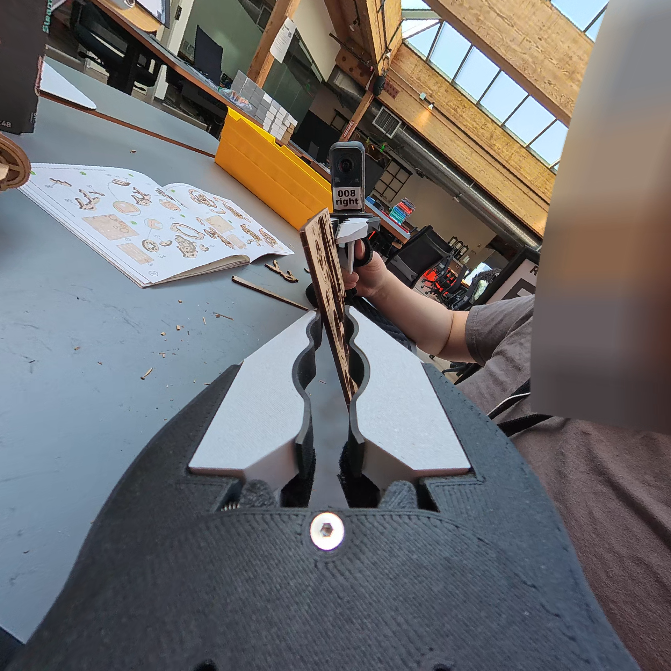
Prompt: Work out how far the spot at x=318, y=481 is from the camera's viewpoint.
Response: about 0.180 meters

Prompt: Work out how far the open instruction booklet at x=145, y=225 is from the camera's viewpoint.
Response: about 0.253 meters

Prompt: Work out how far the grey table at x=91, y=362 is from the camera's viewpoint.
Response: about 0.148 meters

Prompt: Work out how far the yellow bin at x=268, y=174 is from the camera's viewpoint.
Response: about 0.572 meters

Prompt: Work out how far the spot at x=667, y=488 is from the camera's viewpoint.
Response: about 0.180 meters

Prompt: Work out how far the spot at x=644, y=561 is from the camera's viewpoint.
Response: about 0.170 meters

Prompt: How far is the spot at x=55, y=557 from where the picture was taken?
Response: about 0.095 meters

